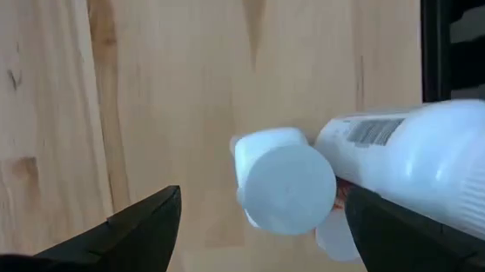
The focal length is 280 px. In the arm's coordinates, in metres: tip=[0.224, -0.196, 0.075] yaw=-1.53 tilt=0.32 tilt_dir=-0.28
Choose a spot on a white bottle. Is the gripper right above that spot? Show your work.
White bottle: pixel (432, 155)
Going straight down, the gripper lands at: (269, 200)
Offset right in the image ≈ 0.054 m
Offset up in the image ≈ 0.018 m
Image right, in the arm's axes = (cos(yaw), sin(yaw)) = (cos(-1.53), sin(-1.53)) = (0.041, -0.999)
Image up, in the arm's axes = (-sin(yaw), cos(yaw)) = (0.999, 0.041)
Move = offset right × image right + offset up × image up = 0.054 × (0.041, -0.999) + 0.018 × (0.999, 0.041) = (0.020, -0.053) m
New position = tip + move = (0.224, -0.196) + (0.020, -0.053) = (0.244, -0.249) m
Distance to move = √(0.020² + (-0.053)²) = 0.057 m
Lined up (within 0.02 m)? 0.057 ≥ 0.02, so no
